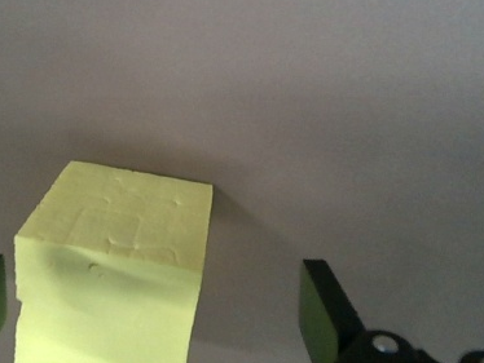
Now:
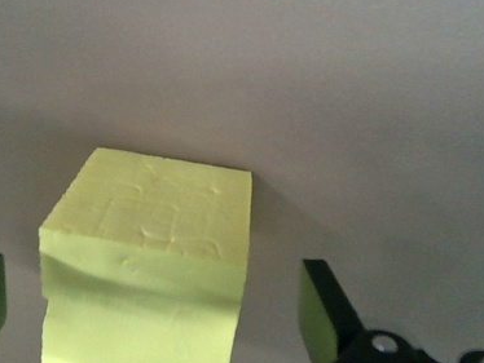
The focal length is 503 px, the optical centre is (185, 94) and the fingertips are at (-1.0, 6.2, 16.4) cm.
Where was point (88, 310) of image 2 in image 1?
[58, 312]
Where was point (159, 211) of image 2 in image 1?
[125, 221]
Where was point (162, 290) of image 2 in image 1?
[125, 293]
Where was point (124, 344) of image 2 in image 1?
[91, 343]
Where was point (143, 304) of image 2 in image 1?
[108, 306]
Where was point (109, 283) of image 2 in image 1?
[78, 287]
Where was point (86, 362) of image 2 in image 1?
[55, 359]
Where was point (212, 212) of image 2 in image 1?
[174, 222]
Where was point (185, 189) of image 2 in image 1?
[150, 200]
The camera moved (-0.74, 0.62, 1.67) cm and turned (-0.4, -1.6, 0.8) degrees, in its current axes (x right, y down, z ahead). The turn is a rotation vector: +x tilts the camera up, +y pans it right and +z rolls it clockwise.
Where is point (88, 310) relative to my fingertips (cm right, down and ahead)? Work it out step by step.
Match in image 1: (58, 312)
Lens distortion: small
Corrected for the turn = (58, 312) rotated by (0.4, 1.6, -0.8) degrees = (76, 308)
Disparity in x = 76 - 88 = -12 px
Pixels from centre = 76 - 185 = -109 px
Depth = (focal length × move right - pixels from centre × move ahead) / disparity = (503 × (-0.74) - (-109) × 1.67) / (-12) = (-372.22 - (-182.03)) / (-12) = -190.19 / (-12) = 15.8 cm
Right of the camera = (x - centre x) × depth / focal length = (88 - 185) × 15.8 / 503 = -3.0 cm
Down from the camera = (y - centre y) × depth / focal length = (310 - 94) × 15.8 / 503 = 6.8 cm
Offset = (right, down, depth) - fingertips = (-3.0, 6.8, 15.8) - (-1.0, 6.2, 16.4) = (-2.0, 0.6, -0.6) cm
Would closing now pinch that exact spot? maybe
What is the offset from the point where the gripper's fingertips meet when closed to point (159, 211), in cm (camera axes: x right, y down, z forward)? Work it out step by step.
Match in image 1: (125, 221)
Lens distortion: small
Corrected for the turn = (125, 221) rotated by (0.4, 1.6, -0.8) degrees = (141, 218)
Disparity in x = 141 - 159 = -18 px
Pixels from centre = 141 - 185 = -44 px
Depth = (focal length × move right - pixels from centre × move ahead) / disparity = (503 × (-0.74) - (-44) × 1.67) / (-18) = (-372.22 - (-73.48)) / (-18) = -298.74 / (-18) = 16.6 cm
Right of the camera = (x - centre x) × depth / focal length = (159 - 185) × 16.6 / 503 = -0.9 cm
Down from the camera = (y - centre y) × depth / focal length = (211 - 94) × 16.6 / 503 = 3.9 cm
Offset = (right, down, depth) - fingertips = (-0.9, 3.9, 16.6) - (-1.0, 6.2, 16.4) = (0.1, -2.3, 0.2) cm
Would closing now pinch that exact spot? no
